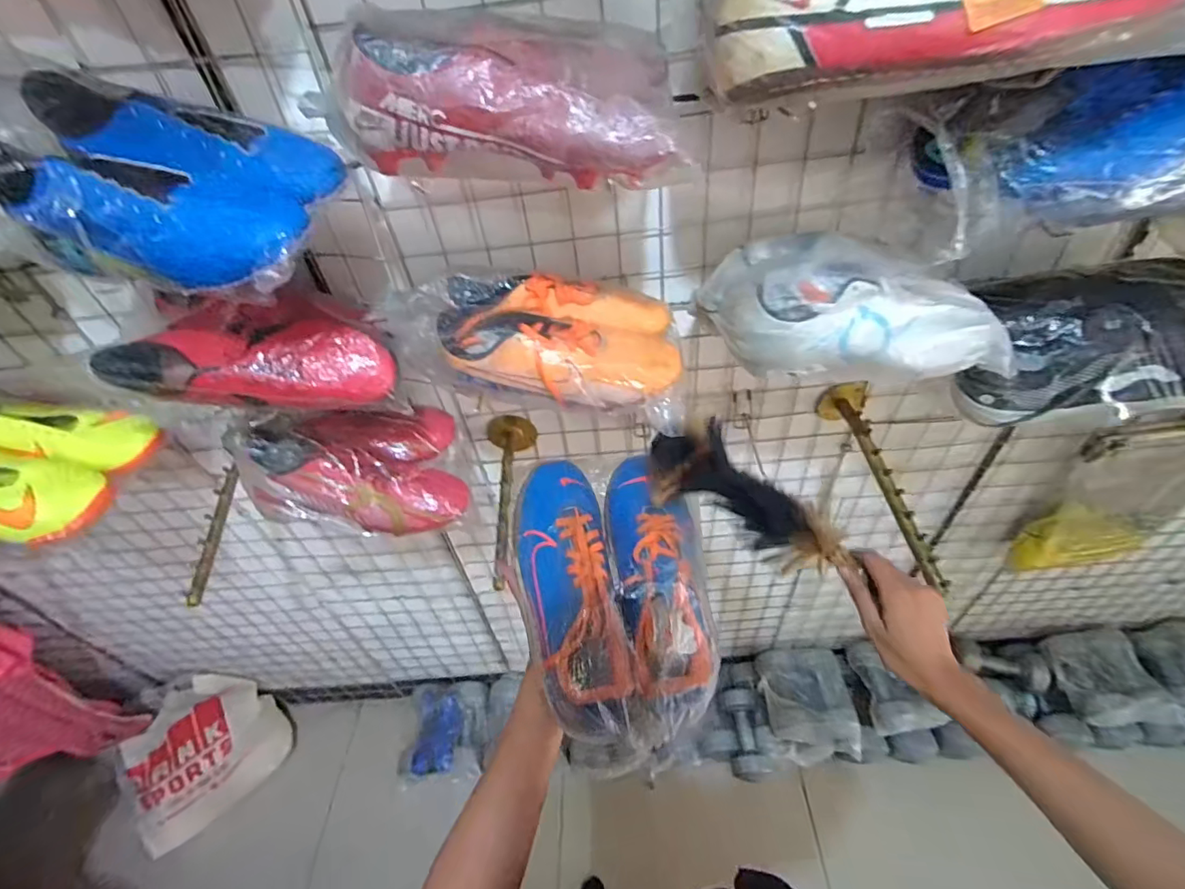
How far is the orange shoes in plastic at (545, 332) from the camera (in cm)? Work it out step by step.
Edges: (436, 322), (681, 361)
Physical size across the view ≈ 25.2 cm
Apparent size = √((681 − 436)² + (361 − 322)²) = 248 px
Focal length ≈ 510 px
Depth = focal length × physical size ÷ apparent size = 510 × 25.2 ÷ 248 = 51.8 cm
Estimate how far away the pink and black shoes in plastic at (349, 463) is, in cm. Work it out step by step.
Edges: (226, 446), (455, 436)
Physical size across the view ≈ 28.4 cm
Apparent size = √((455 − 226)² + (446 − 436)²) = 229 px
Depth = focal length × physical size ÷ apparent size = 510 × 28.4 ÷ 229 = 63.2 cm
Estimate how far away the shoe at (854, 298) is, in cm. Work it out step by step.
Edges: (693, 308), (996, 316)
Physical size across the view ≈ 29.0 cm
Apparent size = √((996 − 693)² + (316 − 308)²) = 303 px
Depth = focal length × physical size ÷ apparent size = 510 × 29.0 ÷ 303 = 48.8 cm
